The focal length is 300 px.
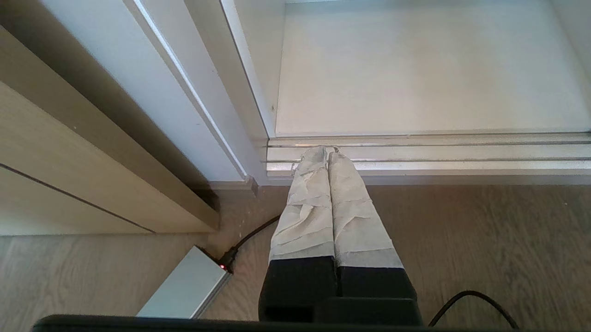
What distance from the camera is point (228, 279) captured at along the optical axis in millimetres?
679

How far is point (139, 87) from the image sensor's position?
42.3 cm

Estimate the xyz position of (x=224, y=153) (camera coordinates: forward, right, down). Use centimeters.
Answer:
(59.2, -14.0, -3.2)

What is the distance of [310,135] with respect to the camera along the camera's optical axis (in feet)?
2.466

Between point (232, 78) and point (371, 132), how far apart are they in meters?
0.389

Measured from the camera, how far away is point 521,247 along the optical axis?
0.662 meters

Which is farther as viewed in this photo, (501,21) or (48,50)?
(501,21)

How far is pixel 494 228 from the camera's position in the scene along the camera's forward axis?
0.684 metres

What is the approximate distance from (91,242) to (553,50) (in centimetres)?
131.0

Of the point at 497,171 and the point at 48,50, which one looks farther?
the point at 497,171

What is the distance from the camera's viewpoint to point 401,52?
2.715 ft

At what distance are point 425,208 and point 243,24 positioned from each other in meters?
0.565

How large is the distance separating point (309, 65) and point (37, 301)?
91.1cm

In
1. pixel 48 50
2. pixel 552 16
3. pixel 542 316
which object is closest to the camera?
pixel 48 50

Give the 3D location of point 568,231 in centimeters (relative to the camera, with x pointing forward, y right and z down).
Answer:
(66.6, 61.1, 13.8)

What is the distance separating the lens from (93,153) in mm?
361

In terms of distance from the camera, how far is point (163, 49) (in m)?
0.370

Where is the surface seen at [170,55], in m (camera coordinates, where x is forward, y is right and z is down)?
(0.382, -0.160, -0.146)

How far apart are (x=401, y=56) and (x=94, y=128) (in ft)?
2.484

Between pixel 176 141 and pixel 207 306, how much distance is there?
1.208 ft

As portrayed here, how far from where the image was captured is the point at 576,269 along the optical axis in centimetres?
63.3

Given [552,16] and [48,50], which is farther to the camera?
[552,16]

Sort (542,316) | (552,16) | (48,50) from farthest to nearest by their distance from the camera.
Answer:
(552,16) → (542,316) → (48,50)
